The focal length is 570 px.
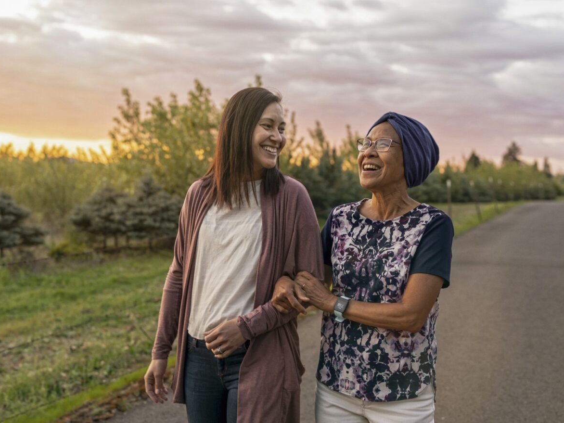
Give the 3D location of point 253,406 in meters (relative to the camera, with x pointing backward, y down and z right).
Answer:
(-2.11, 0.72, -0.10)

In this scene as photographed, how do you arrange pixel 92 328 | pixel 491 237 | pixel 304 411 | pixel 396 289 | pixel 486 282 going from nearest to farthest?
pixel 396 289, pixel 304 411, pixel 92 328, pixel 486 282, pixel 491 237

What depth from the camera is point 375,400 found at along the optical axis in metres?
2.17

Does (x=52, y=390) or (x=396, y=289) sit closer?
(x=396, y=289)

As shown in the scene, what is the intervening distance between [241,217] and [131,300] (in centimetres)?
766

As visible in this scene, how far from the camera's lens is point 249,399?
2115mm

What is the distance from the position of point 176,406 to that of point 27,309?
18.3 feet

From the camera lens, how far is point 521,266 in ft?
42.3

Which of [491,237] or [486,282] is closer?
[486,282]

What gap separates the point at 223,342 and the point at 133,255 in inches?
524

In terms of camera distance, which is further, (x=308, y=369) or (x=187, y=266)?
(x=308, y=369)

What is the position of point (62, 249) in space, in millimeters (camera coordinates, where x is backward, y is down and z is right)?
(-13773, 910, -5326)

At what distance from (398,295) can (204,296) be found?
75 cm

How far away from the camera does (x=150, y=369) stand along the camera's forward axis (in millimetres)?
2476

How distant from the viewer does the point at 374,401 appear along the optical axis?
2180 millimetres

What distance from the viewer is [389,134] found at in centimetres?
223

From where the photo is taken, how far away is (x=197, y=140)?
17524mm

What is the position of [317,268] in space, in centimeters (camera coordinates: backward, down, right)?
(-221, 22, 14)

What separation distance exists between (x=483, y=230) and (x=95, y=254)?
49.2ft

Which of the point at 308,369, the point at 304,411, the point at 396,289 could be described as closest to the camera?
the point at 396,289

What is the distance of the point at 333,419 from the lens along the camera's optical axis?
2275mm

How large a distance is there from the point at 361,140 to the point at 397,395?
1.02 metres

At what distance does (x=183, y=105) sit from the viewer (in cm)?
1912
